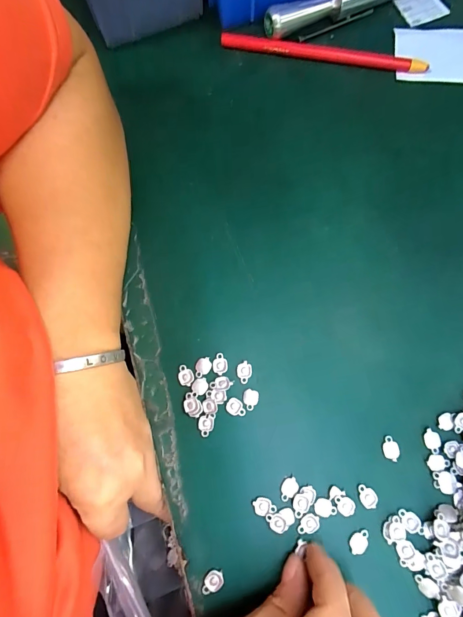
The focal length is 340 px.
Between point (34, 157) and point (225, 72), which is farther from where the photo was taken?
point (225, 72)

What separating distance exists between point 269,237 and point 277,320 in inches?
2.47

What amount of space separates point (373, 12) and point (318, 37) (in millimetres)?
55

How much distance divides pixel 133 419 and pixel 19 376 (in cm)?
6.8

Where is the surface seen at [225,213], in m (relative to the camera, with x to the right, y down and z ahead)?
(-0.004, -0.072, 0.256)

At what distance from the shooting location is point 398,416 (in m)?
0.22

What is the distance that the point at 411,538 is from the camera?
0.20 meters

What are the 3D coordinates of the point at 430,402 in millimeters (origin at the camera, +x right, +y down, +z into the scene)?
(129, 61, 220)

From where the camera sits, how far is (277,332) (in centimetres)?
23.4

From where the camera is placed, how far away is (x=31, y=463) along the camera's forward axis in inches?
6.36

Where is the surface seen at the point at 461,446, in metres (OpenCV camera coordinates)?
(0.143, 0.086, 0.212)

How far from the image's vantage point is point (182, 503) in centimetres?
20.9

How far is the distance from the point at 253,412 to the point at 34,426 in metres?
0.12

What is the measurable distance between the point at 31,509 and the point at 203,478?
0.307 feet

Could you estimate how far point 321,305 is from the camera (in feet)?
0.78

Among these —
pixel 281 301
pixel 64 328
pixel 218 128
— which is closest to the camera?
pixel 64 328

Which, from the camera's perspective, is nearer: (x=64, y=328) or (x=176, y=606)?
(x=64, y=328)

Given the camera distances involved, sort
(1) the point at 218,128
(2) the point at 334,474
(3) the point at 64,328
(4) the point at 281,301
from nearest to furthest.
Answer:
1. (3) the point at 64,328
2. (2) the point at 334,474
3. (4) the point at 281,301
4. (1) the point at 218,128

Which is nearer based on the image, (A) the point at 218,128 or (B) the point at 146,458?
(B) the point at 146,458

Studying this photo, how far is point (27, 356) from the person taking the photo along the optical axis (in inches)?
6.63

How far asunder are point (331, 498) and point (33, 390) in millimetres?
179

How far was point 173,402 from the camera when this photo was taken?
22.3cm

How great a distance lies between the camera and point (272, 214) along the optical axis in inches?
10.03
